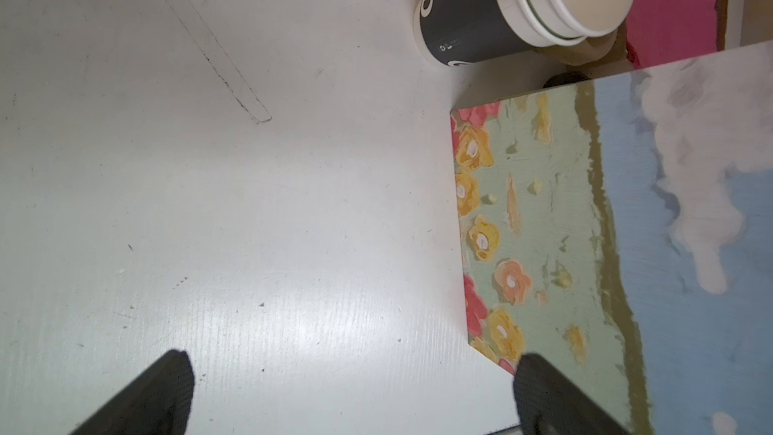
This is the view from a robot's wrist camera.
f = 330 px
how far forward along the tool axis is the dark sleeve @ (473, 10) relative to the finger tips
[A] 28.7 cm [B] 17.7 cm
[B] 17.7 cm
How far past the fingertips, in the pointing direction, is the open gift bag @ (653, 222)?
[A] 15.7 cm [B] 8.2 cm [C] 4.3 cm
[B] 8.2 cm
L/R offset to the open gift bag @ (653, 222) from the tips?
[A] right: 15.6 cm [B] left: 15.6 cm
[A] right: 15.6 cm
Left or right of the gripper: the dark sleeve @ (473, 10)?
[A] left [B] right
[B] right
